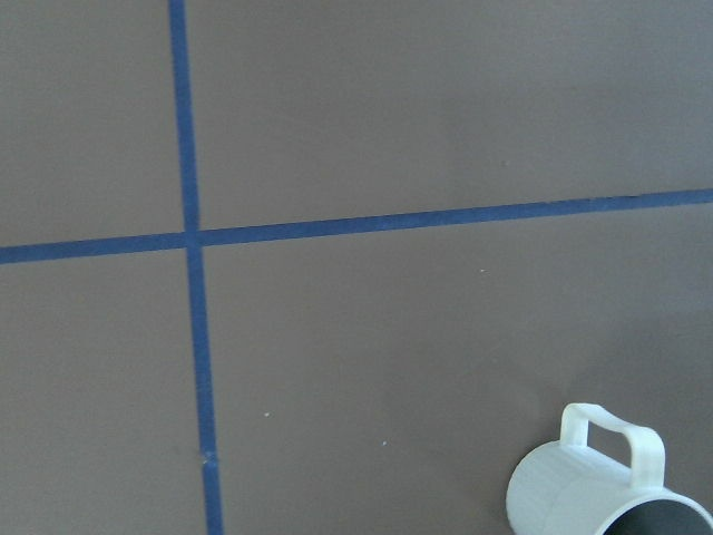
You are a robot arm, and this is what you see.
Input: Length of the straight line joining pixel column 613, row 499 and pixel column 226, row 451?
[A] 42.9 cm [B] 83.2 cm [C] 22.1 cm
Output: C
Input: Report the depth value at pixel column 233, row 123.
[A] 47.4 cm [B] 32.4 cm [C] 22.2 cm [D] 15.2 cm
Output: B
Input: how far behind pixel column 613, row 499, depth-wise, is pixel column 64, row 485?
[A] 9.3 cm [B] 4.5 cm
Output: B
